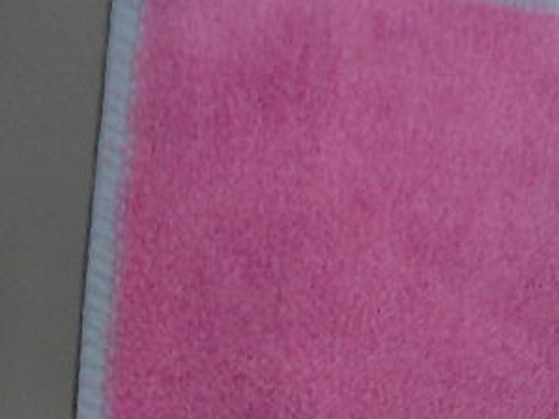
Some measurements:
<question>distance from camera to the spot at column 402, row 303?</question>
<answer>Approx. 8.2 in</answer>
<question>For the log: distance between the spot at column 0, row 176 and the spot at column 86, row 8?</question>
<answer>Approx. 1.7 in</answer>
<question>In this picture, how far from the camera is the spot at column 475, row 388?</question>
<answer>Approx. 8.4 in</answer>
<question>Please tell me the depth of the spot at column 535, row 320 as seen from the camera.</question>
<answer>Approx. 8.6 in</answer>
<question>Report the depth value at the spot at column 86, row 8.</question>
<answer>Approx. 7.8 in</answer>
